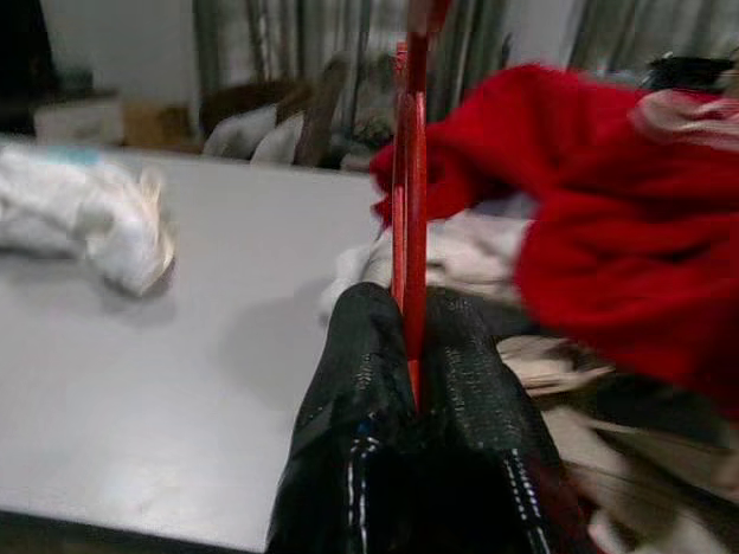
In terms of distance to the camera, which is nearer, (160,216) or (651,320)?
(651,320)

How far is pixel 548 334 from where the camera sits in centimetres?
26.4

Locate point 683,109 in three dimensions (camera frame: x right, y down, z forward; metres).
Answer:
(0.151, -0.080, 0.226)

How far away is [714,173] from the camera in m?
0.221

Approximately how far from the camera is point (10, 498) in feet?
0.868

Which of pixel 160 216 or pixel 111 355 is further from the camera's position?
pixel 160 216

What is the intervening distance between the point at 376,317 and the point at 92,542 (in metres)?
0.263

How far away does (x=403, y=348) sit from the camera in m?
0.070

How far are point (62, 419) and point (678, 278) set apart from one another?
1.202 ft

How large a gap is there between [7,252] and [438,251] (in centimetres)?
47.1

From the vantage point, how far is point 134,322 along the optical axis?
0.412m

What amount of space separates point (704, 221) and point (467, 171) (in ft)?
0.484

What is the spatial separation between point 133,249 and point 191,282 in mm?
80

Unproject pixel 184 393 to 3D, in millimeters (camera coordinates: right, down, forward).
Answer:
(-133, 83, 340)

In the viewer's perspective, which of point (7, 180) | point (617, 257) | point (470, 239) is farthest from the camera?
point (7, 180)

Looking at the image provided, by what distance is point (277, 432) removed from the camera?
12.34 inches

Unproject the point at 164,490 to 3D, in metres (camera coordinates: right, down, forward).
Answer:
(-0.118, 0.122, 0.272)

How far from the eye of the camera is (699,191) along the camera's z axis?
0.227 metres

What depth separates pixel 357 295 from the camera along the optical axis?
0.083 m

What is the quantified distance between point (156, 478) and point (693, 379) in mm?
280

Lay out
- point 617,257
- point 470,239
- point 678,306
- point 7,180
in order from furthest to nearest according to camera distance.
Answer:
point 7,180 → point 470,239 → point 617,257 → point 678,306

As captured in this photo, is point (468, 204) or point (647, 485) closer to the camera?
point (647, 485)

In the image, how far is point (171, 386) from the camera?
345 millimetres
